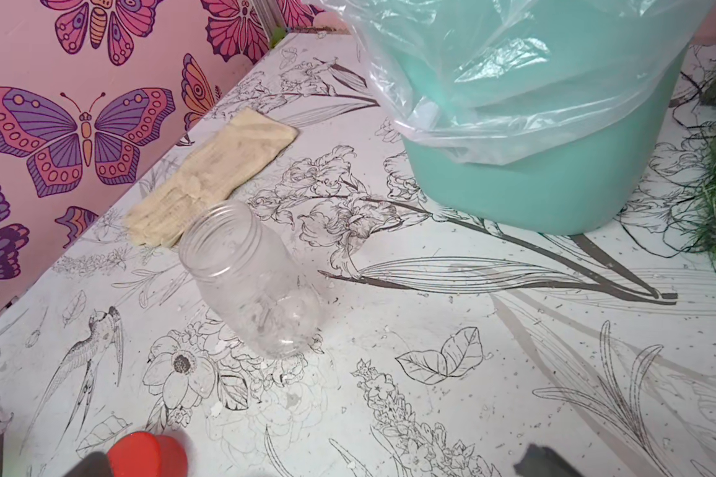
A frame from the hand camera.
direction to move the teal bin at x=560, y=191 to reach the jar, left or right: left
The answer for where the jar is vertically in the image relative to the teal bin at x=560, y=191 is down.
